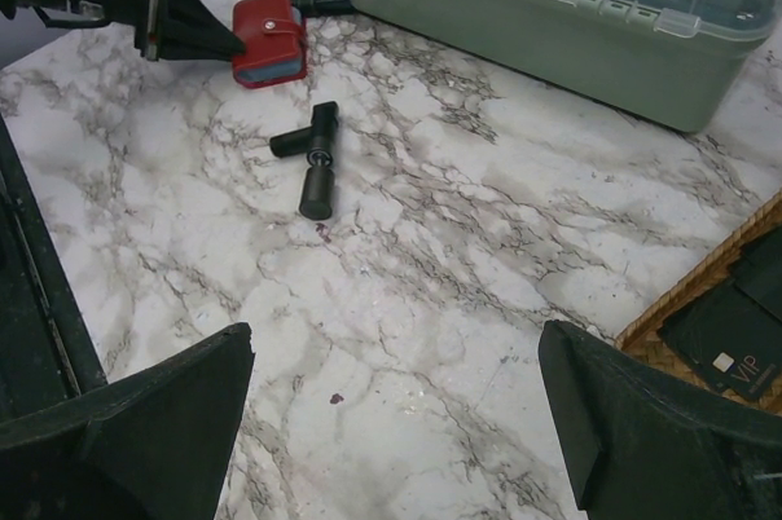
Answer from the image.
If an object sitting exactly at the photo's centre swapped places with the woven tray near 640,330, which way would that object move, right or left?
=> Right
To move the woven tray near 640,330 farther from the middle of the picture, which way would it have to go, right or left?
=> Right
